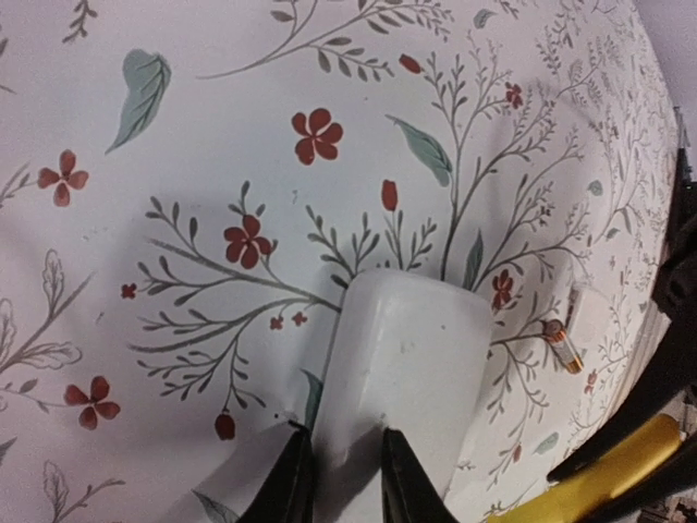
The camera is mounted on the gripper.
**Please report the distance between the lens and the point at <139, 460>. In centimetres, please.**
7.8 centimetres

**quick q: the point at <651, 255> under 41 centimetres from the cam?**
Yes

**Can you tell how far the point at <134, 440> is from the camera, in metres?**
0.077 metres

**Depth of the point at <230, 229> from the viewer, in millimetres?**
90 millimetres

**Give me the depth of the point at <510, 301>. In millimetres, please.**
145 millimetres

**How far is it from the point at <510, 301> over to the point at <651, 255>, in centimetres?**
24.9 centimetres

